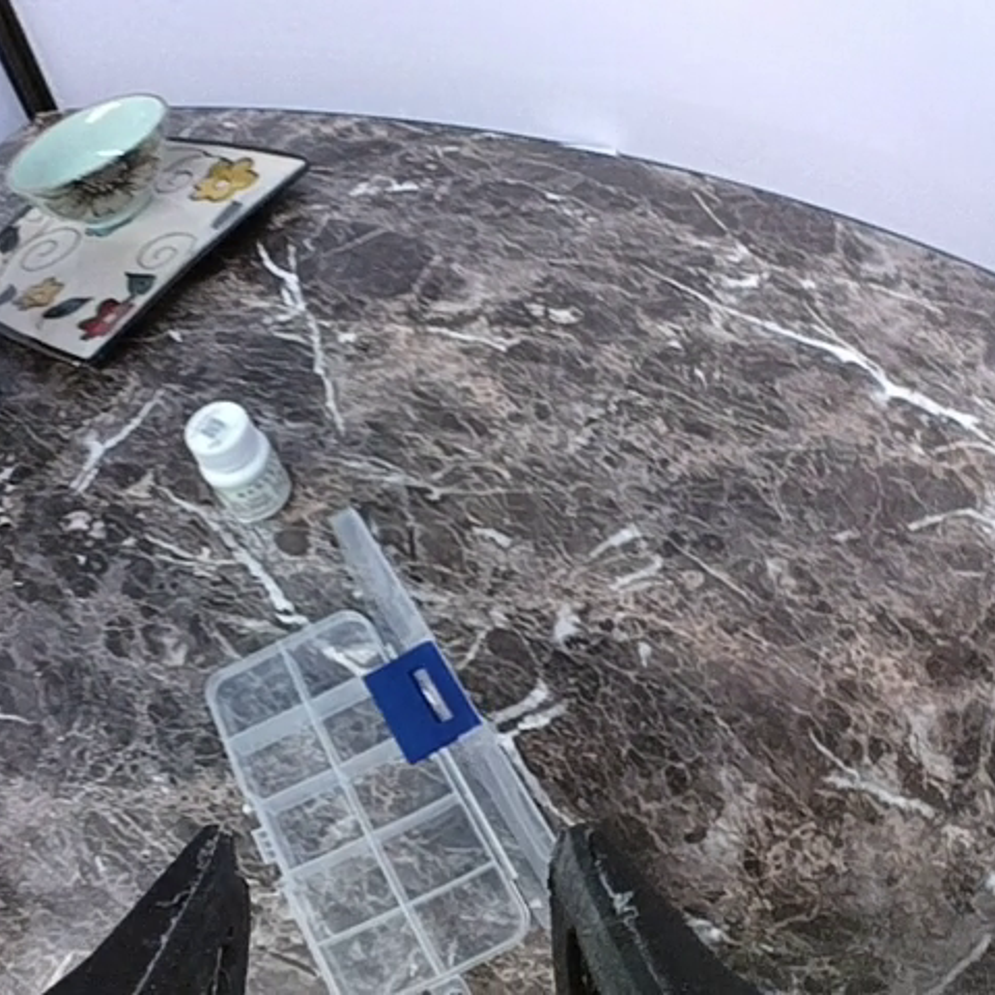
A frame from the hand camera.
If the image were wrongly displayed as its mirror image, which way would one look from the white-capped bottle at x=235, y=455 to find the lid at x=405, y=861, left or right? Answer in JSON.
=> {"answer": "left"}
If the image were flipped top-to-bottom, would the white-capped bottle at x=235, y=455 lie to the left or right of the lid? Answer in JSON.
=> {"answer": "left"}
